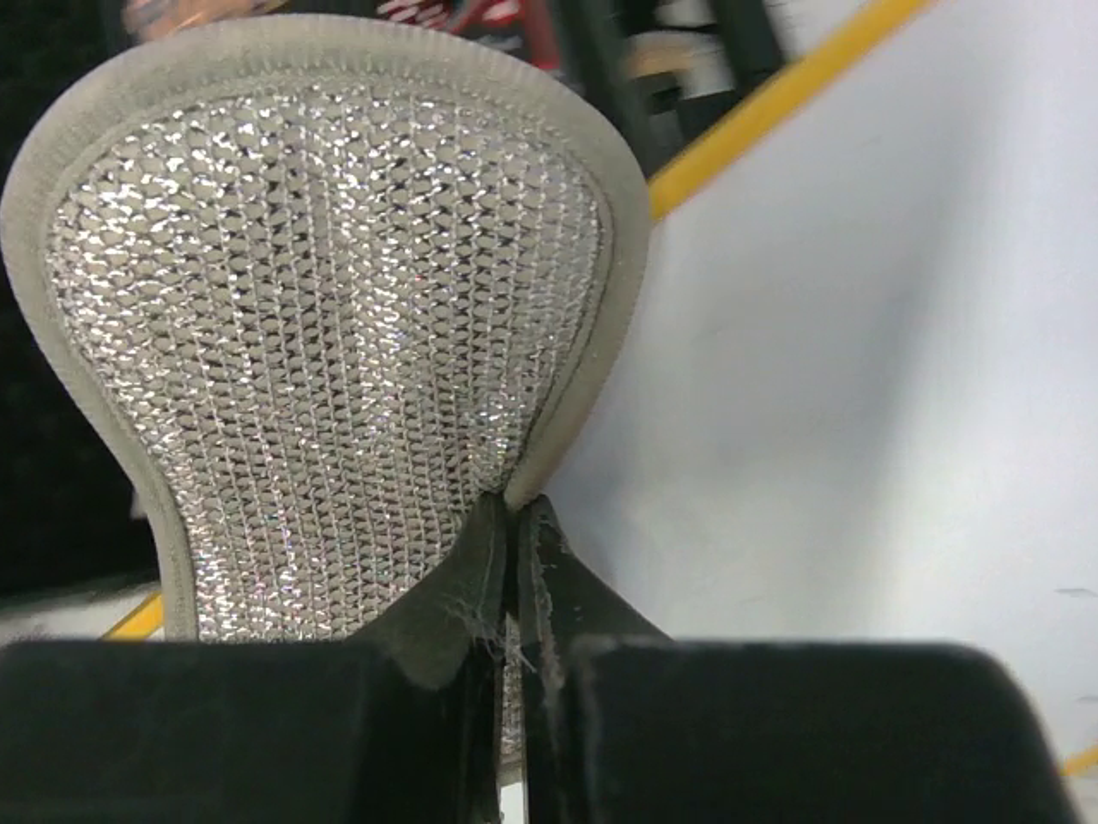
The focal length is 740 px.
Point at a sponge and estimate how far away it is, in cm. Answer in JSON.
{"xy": [325, 292], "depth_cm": 11.3}
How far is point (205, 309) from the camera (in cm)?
11.2
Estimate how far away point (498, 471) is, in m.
0.132
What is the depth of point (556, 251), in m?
0.113
